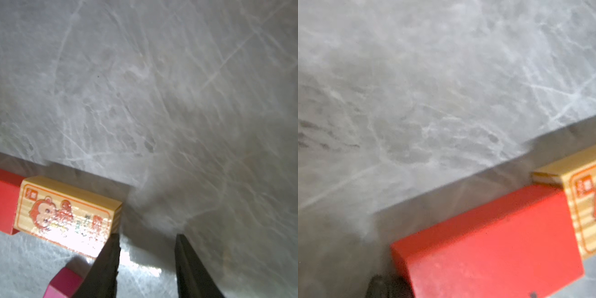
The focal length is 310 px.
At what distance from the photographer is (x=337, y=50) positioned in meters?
0.091

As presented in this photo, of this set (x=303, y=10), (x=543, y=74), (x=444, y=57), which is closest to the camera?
(x=303, y=10)

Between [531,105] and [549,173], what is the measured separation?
0.025 m

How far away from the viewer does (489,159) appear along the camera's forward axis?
0.119m

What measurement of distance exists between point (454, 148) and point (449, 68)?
1.06 inches

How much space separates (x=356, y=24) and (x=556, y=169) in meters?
0.086

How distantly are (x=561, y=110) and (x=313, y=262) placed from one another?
0.352ft

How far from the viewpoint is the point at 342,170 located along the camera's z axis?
0.305 ft

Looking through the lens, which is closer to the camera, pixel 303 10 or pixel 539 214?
pixel 303 10

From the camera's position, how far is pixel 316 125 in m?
0.089

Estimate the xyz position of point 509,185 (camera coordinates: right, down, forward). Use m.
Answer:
(0.022, 0.012, 0.123)

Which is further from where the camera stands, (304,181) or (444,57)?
(444,57)

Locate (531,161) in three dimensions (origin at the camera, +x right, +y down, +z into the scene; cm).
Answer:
(3.1, 0.4, 12.8)

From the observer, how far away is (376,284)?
0.294ft

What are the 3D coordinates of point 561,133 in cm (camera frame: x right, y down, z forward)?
(4.4, -0.6, 13.5)

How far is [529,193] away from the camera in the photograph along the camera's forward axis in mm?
118

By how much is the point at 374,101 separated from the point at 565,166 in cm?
7.3

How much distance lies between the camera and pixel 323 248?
91 millimetres

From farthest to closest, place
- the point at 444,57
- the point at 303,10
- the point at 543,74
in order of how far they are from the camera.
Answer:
the point at 543,74
the point at 444,57
the point at 303,10

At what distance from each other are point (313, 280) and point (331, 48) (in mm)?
67

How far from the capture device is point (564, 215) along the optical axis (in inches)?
4.53

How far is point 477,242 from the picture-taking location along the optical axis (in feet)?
0.325
